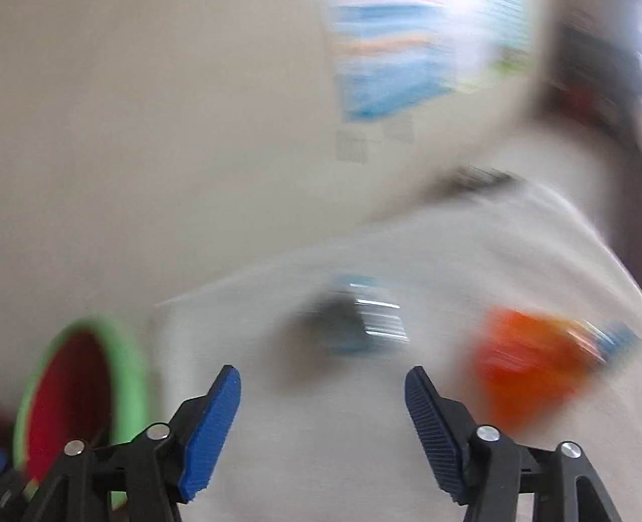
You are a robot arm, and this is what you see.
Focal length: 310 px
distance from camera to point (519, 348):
7.5 inches.
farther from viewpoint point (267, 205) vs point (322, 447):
Point (267, 205).
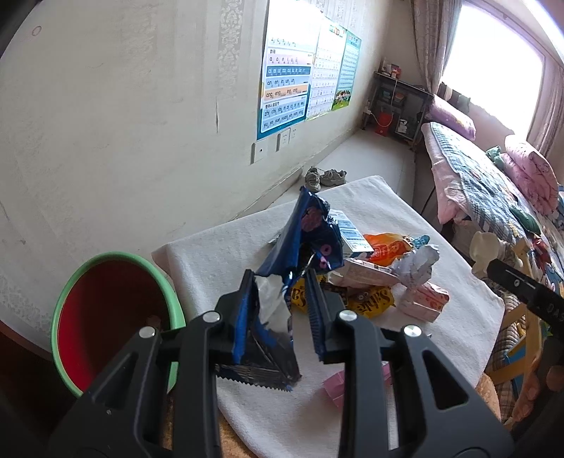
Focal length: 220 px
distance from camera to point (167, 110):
15.8 inches.
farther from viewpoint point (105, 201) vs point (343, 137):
Point (343, 137).
